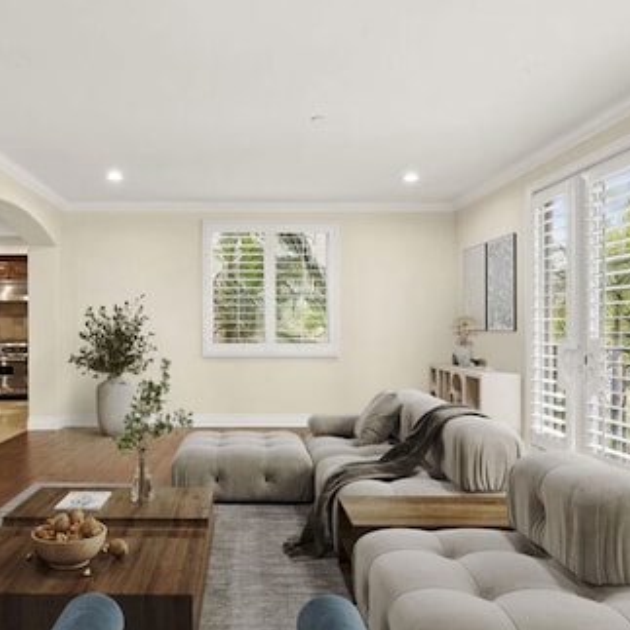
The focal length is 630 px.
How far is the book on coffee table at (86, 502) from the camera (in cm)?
309.0
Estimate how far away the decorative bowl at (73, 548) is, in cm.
224.4
